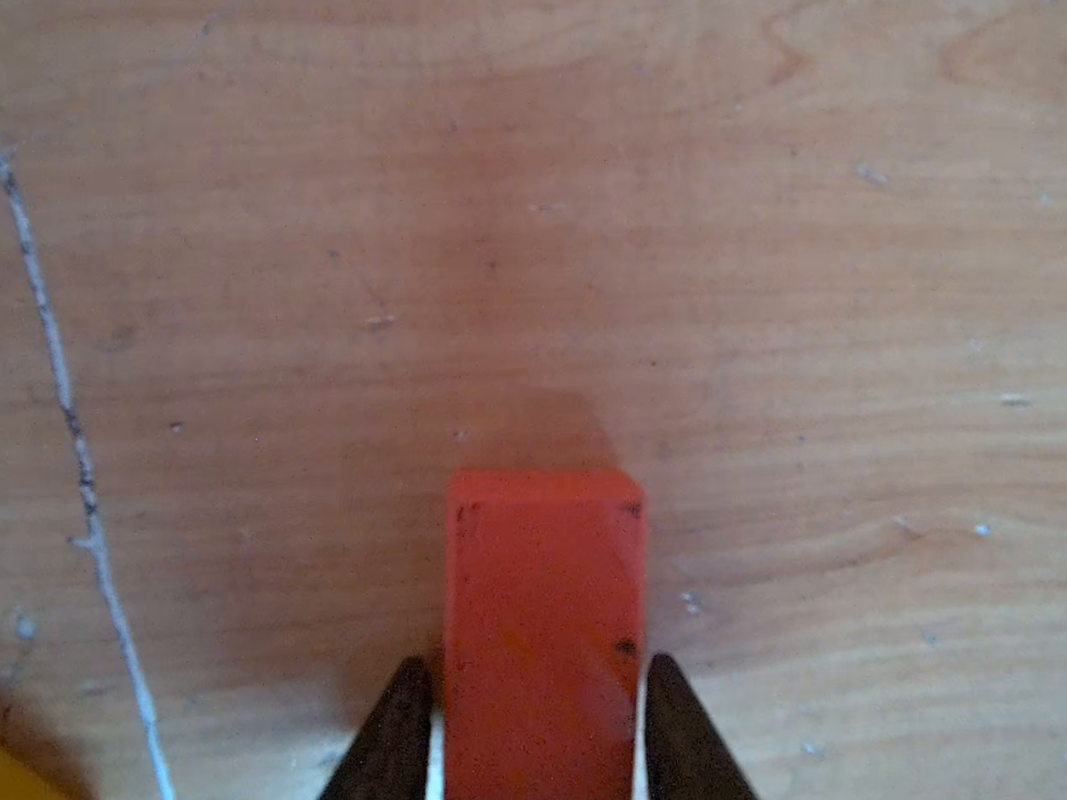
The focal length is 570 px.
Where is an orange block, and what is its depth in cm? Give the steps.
Position in the image: (547, 534)
Opposite edges: (444, 678), (637, 681)
Size in pixels = sqrt((637 - 444)^2 + (681 - 678)^2) = 193 px
Actual size ≈ 2.7 cm
Depth = focal length * actual size / size in pixels = 570 * 2.7 / 193 = 8.0 cm
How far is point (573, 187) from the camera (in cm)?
9.3
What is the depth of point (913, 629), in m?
0.11
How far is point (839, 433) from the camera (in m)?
0.10
